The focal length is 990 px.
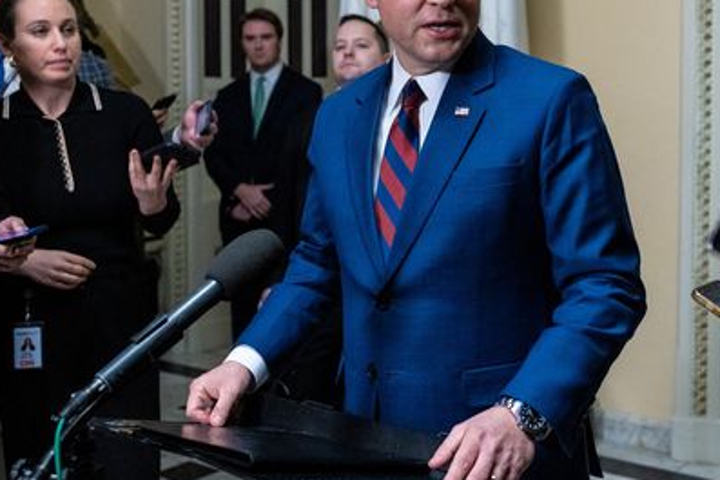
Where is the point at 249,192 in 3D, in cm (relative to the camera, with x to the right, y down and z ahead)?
(-45, -20, 408)

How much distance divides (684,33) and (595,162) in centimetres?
260

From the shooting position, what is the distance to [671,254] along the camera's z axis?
3.88 m

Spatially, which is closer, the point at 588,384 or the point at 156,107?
the point at 588,384

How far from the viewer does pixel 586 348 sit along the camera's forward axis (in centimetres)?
130

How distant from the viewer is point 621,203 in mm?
1412

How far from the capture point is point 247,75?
4544 mm

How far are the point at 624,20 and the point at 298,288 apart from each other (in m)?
2.69

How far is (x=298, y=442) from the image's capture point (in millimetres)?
1178

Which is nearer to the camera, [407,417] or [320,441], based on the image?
[320,441]

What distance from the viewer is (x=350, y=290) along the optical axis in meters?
1.55

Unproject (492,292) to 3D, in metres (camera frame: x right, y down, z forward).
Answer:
(0.19, 0.08, 1.42)

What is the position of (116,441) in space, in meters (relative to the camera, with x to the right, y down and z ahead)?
(-0.55, 0.45, 2.30)

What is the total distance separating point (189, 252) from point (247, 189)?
5.62 ft

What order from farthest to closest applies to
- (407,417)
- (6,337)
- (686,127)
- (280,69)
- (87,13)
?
(87,13) > (280,69) > (686,127) > (6,337) > (407,417)

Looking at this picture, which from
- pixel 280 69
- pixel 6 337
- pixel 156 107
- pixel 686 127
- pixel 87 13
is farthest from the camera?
pixel 87 13

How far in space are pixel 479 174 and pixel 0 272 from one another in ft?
4.44

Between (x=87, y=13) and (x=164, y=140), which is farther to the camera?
(x=87, y=13)

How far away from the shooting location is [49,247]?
7.71 ft

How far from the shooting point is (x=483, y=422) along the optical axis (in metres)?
1.21

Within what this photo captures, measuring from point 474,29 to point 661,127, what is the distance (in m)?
2.55

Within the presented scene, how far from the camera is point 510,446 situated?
121cm

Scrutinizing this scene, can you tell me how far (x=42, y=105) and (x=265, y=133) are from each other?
1961 millimetres
